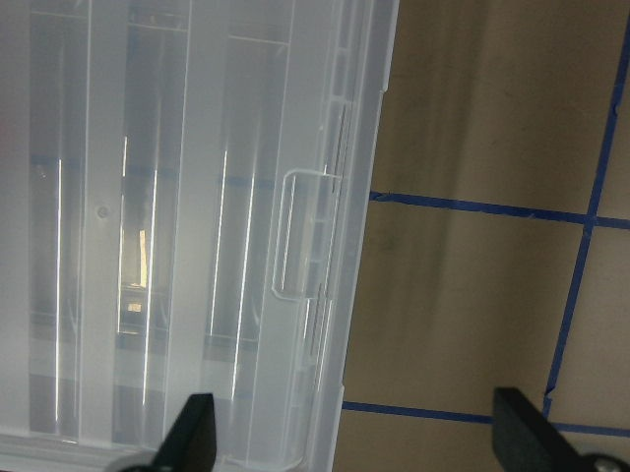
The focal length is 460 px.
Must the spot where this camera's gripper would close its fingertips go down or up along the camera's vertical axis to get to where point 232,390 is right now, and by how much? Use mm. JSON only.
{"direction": "down", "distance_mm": 94}

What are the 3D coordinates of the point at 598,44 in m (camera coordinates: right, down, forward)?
(0.274, -0.186, 0.441)

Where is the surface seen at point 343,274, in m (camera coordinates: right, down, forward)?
(0.018, 0.027, 0.319)

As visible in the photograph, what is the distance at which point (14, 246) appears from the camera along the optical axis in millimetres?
423

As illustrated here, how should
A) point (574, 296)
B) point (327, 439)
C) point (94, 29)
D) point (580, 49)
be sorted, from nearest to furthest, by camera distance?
point (327, 439), point (94, 29), point (580, 49), point (574, 296)

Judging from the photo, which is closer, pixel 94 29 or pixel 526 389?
pixel 94 29

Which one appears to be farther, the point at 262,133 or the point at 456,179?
the point at 456,179

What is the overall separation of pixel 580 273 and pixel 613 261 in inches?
1.46

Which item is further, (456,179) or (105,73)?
(456,179)

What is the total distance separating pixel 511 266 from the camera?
1.595 ft

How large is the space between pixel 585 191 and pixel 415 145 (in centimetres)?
18.2

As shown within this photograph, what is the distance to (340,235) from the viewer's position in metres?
0.314

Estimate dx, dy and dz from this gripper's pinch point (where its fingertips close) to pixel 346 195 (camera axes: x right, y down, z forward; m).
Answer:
(0.008, -0.085, 0.151)

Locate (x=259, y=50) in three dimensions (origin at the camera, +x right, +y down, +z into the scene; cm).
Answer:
(-4.9, -15.9, 39.3)

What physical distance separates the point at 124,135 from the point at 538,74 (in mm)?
396

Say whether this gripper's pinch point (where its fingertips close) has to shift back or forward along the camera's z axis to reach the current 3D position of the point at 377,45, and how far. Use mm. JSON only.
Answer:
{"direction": "forward", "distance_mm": 141}

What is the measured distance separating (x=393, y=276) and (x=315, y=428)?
7.51 inches

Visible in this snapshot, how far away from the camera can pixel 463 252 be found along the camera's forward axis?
0.483 meters

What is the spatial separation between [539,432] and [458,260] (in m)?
0.381

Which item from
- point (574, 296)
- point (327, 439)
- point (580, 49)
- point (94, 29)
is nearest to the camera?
point (327, 439)

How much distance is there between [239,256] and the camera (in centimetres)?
42.4

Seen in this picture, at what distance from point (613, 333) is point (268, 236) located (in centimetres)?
39.4

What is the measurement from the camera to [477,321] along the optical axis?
0.498 meters

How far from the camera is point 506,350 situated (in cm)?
50.5

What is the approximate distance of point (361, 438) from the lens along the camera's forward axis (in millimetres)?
528

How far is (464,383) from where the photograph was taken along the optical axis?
1.684 feet

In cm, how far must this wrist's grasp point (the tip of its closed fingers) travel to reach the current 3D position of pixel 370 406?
38.8
